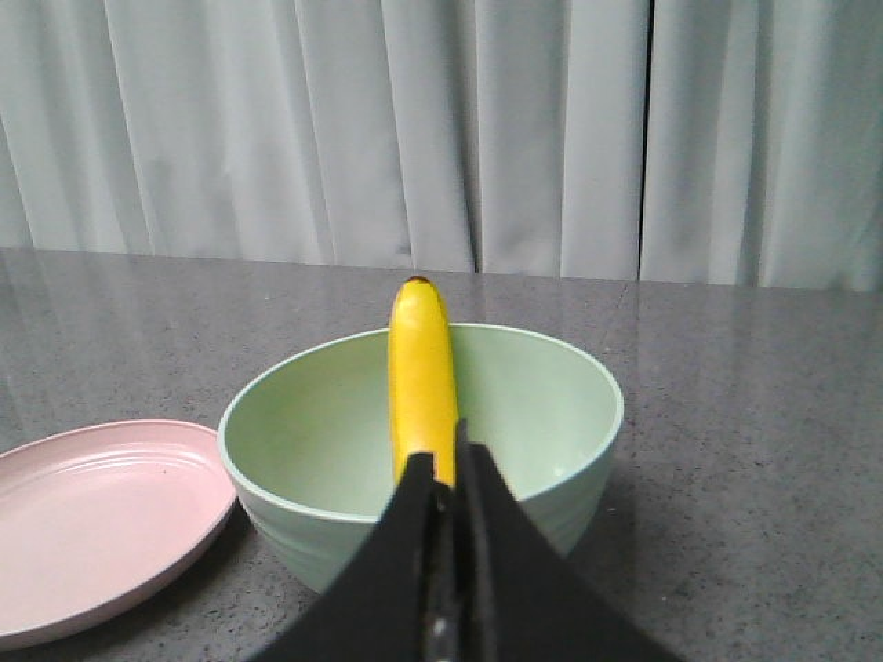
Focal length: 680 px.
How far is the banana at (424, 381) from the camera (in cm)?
39.6
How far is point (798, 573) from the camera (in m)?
0.351
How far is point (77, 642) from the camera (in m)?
0.337
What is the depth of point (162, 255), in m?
1.042
